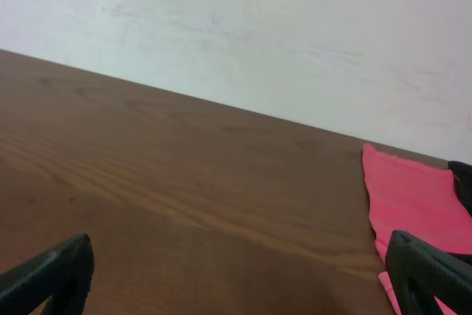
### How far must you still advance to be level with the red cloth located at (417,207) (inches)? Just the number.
11

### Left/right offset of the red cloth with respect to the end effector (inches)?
right: 10

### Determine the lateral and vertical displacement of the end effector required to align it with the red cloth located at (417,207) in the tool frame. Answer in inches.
right: 10 / down: 7

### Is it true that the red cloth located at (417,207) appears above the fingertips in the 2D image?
yes

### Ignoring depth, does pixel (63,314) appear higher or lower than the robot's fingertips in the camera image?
lower

